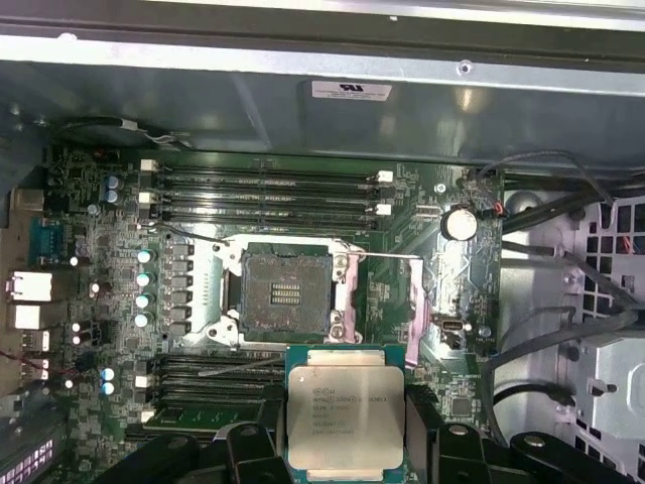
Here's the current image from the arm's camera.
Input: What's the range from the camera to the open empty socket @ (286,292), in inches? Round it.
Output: 10 inches
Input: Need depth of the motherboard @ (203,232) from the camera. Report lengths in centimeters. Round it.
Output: 27 centimeters
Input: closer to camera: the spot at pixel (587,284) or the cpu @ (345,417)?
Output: The cpu @ (345,417)
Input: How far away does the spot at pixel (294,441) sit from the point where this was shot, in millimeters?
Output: 141 millimeters
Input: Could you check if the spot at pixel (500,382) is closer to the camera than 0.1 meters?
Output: Nope
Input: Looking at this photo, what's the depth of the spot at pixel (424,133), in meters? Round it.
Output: 0.21 meters
